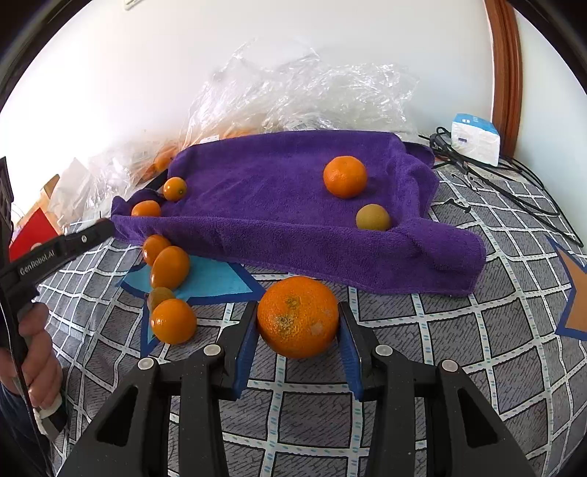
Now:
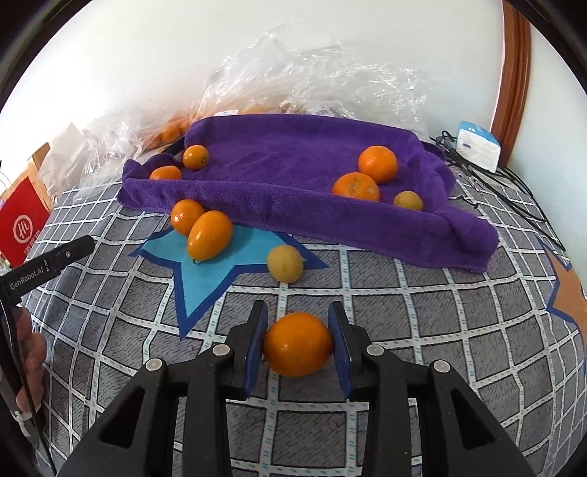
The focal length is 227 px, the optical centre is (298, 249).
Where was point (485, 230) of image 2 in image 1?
[463, 244]
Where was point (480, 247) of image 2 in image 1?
[458, 265]
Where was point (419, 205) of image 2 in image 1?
[382, 220]
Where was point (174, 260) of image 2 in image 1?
[146, 291]
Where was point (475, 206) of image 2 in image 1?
[467, 209]
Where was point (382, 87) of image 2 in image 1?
[362, 90]
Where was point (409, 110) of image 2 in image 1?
[396, 110]
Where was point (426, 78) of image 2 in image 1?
[408, 72]
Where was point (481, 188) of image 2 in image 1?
[480, 185]
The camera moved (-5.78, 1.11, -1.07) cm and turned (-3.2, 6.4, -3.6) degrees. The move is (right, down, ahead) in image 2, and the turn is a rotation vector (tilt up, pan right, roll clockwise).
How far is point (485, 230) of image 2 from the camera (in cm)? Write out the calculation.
In image 1: (463, 244)
Lens distortion: too large to triangulate
Depth by eye ≈ 13.3 cm
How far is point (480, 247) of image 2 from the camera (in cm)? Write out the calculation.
In image 1: (458, 265)
Lens distortion: too large to triangulate
Depth by eye ≈ 13.7 cm
